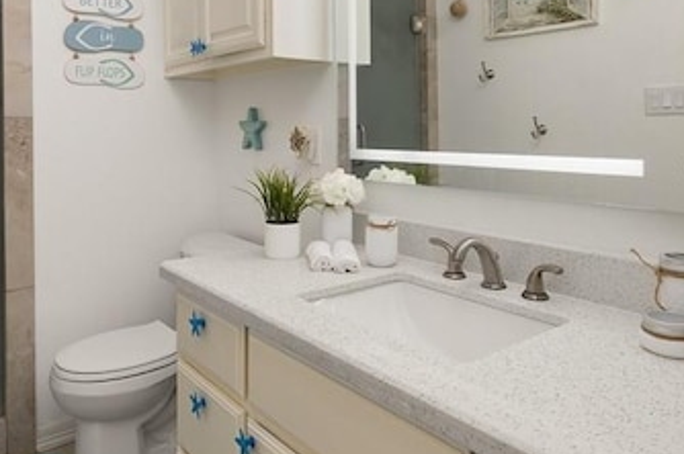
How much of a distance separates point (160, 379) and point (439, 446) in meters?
1.35

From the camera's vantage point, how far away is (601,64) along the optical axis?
1.12 m

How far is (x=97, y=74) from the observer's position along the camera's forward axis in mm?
2064

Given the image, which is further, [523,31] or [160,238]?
[160,238]

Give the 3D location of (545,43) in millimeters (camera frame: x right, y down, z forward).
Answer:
(466, -424, 1209)

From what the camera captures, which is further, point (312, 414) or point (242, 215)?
point (242, 215)

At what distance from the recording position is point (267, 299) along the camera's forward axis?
3.87ft

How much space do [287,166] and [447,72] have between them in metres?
0.78

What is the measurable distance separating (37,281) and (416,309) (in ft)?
4.89

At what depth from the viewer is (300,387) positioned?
1.04 meters

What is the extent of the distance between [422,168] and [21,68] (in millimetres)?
1501

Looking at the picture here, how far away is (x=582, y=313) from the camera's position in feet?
3.68

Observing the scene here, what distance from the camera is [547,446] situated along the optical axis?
2.17ft

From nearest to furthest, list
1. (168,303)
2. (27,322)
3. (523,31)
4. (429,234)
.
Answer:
(523,31) < (429,234) < (27,322) < (168,303)

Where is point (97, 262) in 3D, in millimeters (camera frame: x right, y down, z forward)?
(-983, 131, 2197)

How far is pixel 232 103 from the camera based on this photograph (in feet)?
7.55

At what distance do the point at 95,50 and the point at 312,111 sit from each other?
94cm

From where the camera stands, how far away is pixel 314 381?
100cm

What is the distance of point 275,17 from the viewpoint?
1532 millimetres

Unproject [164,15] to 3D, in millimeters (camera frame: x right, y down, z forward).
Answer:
(-747, -895, 2161)

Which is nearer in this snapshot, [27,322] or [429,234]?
[429,234]

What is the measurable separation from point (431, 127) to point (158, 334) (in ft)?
4.21

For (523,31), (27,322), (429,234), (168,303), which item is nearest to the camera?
(523,31)
